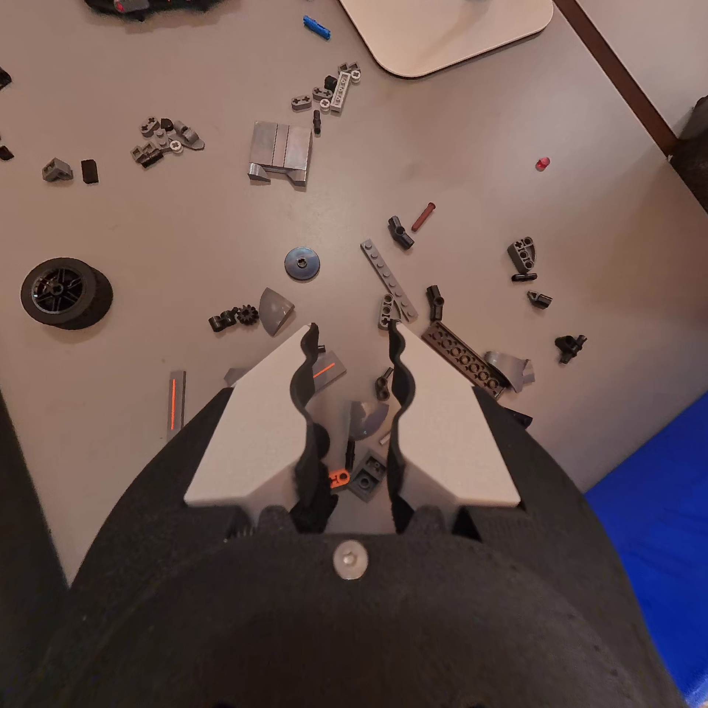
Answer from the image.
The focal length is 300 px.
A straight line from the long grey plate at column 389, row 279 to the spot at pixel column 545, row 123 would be 189 mm long.
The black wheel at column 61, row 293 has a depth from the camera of 177 mm.
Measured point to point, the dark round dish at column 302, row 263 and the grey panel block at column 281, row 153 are 81 mm apart.
